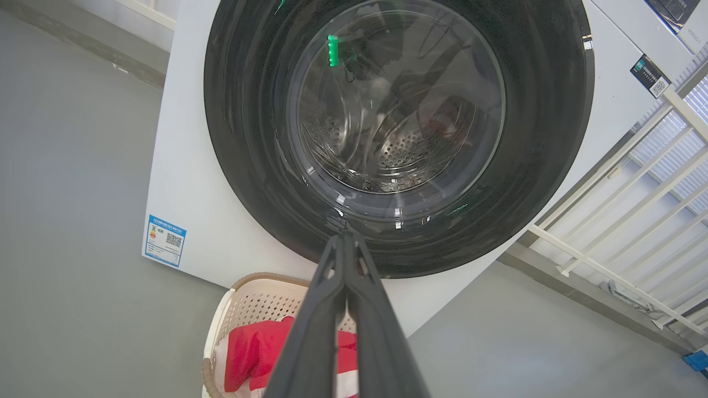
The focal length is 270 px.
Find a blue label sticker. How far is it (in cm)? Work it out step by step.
Pixel: (166, 236)
Edges: (146, 234), (182, 248)
Apparent span = sqrt((182 - 146)^2 + (248 - 234)^2) = 39 px
Physical span ≈ 6.3 cm
Depth = focal length * physical span / apparent span = 270 * 6.3 / 39 = 43.6 cm
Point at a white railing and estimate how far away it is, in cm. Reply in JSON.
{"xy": [623, 234], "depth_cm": 109.5}
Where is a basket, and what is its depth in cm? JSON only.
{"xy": [264, 297], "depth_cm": 45.2}
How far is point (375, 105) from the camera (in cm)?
36.3
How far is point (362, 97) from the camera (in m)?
0.358
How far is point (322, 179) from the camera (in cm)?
41.1
